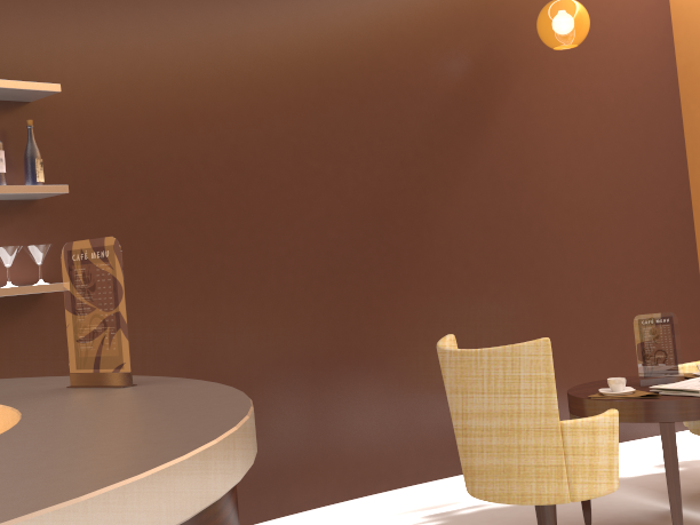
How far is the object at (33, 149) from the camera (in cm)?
445.2
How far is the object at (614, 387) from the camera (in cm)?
458.9
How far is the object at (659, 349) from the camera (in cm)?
479.3
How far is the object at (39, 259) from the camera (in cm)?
443.4
